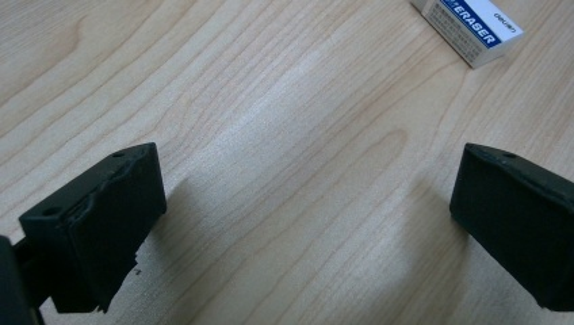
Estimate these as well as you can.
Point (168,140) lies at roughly 103 millimeters from the camera.
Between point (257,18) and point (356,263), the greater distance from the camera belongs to point (257,18).
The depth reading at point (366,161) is 101 millimeters.
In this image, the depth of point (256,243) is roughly 90 millimeters.
